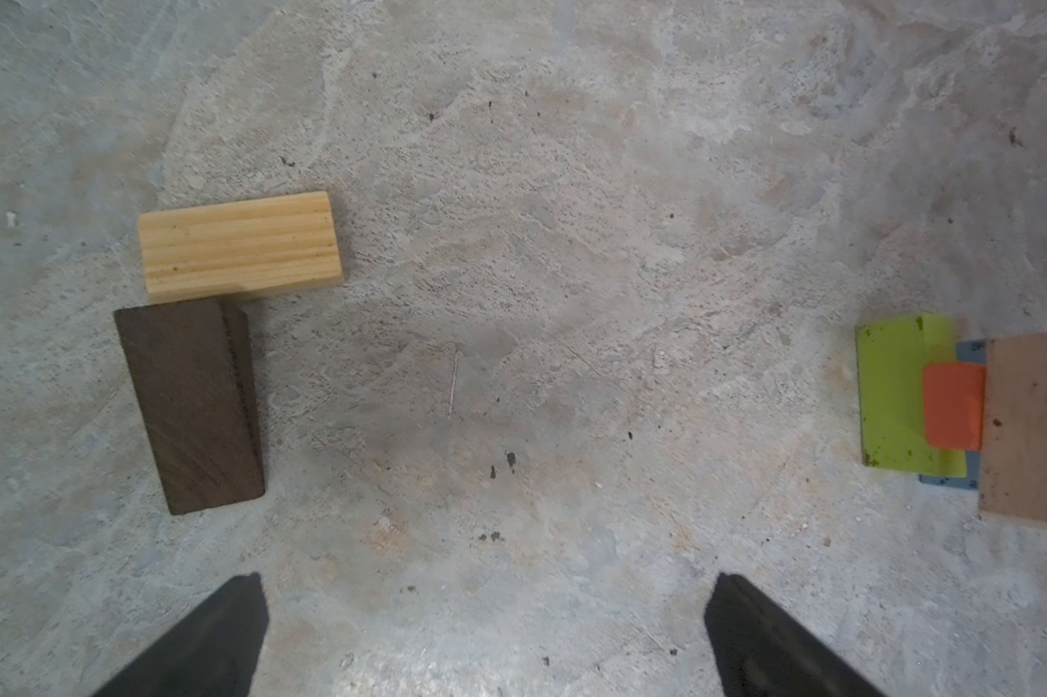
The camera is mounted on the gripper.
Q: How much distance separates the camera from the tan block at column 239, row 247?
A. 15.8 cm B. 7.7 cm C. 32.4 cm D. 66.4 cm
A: A
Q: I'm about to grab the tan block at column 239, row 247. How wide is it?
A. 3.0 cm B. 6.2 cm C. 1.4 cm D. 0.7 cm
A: A
